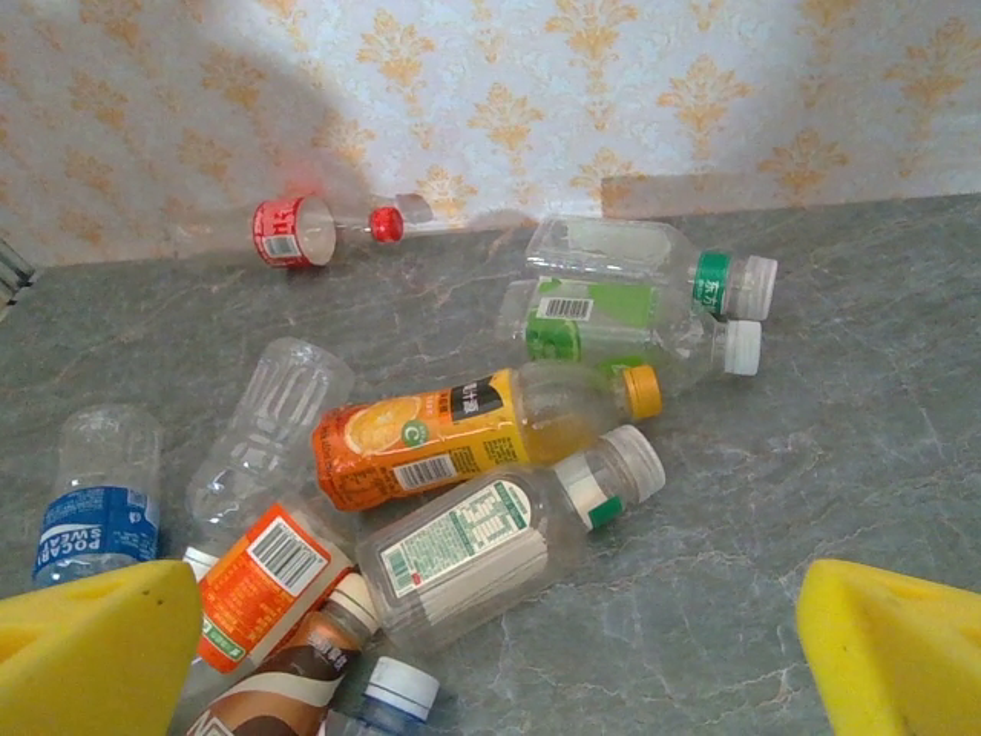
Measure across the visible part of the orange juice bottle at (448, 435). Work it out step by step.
True span ≈ 20.1 cm
Endpoints: (316, 467), (657, 386)
Span in pixels = √((657 − 316)² + (467 − 386)²) = 350 px
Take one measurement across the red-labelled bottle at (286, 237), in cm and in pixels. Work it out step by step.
True span ≈ 6.0 cm
Endpoints: (286, 197), (286, 266)
Span in pixels = 266 − 197 = 69 px
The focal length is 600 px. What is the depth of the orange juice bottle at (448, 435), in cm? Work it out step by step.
Depth = focal length × true span ÷ span in pixels = 600 × 20.1 ÷ 350 = 34.5 cm
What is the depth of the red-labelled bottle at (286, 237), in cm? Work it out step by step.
Depth = focal length × true span ÷ span in pixels = 600 × 6.0 ÷ 69 = 52.2 cm
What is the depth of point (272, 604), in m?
0.305
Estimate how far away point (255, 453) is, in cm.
36.2
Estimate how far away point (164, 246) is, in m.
0.636
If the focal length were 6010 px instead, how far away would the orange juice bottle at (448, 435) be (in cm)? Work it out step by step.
Depth = focal length × true span ÷ span in pixels = 6010 × 20.1 ÷ 350 = 345.1 cm
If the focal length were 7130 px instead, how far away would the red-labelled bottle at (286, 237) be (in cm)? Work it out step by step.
Depth = focal length × true span ÷ span in pixels = 7130 × 6.0 ÷ 69 = 620.0 cm
